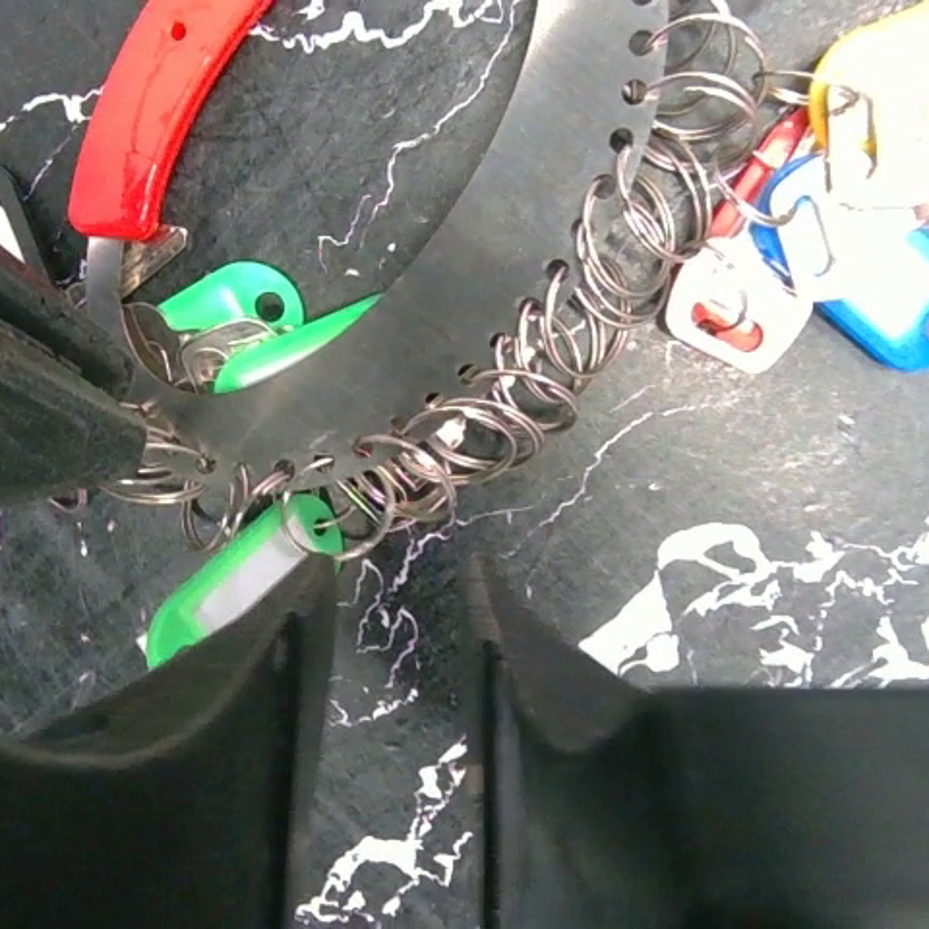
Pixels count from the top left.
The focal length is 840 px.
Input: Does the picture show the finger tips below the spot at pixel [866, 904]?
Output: no
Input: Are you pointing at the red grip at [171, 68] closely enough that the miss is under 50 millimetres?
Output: no
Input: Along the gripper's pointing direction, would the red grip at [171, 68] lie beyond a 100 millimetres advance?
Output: no
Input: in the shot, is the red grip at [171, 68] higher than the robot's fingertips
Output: yes
